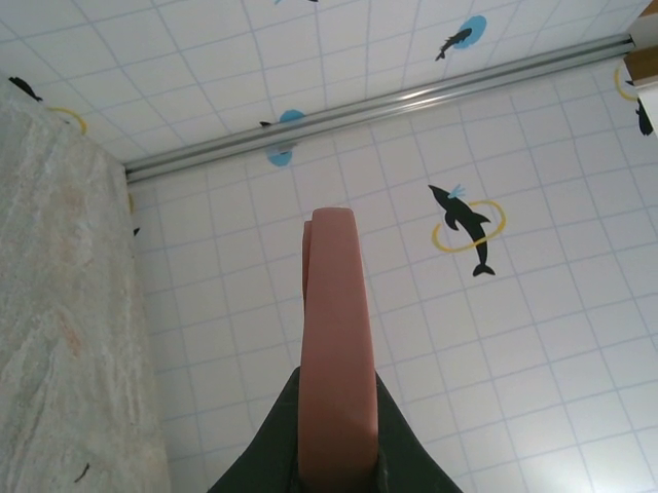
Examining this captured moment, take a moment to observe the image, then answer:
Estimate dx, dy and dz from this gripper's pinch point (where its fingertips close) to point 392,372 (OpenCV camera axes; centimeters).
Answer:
(10.5, 17.3, 57.2)

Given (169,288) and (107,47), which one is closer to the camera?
(107,47)

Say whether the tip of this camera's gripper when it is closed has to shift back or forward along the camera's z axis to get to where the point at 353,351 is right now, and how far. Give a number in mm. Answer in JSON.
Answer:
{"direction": "back", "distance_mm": 26}

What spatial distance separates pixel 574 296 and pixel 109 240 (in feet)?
2.46

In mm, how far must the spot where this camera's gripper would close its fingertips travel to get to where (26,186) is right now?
492

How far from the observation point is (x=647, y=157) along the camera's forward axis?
0.72 meters

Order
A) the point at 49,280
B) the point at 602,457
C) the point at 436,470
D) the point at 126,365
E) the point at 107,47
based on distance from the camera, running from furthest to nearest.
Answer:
the point at 602,457, the point at 126,365, the point at 107,47, the point at 49,280, the point at 436,470

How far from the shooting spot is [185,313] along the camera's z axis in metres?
0.70

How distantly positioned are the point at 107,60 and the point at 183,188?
0.920 feet

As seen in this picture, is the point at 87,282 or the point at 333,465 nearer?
the point at 333,465

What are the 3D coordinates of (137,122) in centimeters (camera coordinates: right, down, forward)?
(-30.1, -19.9, 63.2)

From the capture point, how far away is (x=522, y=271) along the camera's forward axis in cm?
69.0

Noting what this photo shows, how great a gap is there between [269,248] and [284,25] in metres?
0.35

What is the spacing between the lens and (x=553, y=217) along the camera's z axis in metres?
0.70

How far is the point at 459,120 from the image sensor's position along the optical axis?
2.457 ft

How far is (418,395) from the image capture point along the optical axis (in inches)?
25.94

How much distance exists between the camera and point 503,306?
2.232 feet

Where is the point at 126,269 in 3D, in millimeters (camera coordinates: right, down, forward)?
(-308, 32, 614)

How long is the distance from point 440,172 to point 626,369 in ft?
1.47

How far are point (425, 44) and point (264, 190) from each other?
0.36 metres

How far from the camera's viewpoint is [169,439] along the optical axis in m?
0.66

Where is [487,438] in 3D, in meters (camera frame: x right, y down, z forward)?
(0.257, 0.304, 0.641)

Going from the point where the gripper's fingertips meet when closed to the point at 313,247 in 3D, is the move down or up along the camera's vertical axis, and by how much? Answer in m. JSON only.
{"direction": "up", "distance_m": 0.033}

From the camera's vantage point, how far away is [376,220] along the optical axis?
0.72 m

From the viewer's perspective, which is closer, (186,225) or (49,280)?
(49,280)

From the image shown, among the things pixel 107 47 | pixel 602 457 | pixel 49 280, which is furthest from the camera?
pixel 602 457

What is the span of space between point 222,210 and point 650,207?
0.76 meters
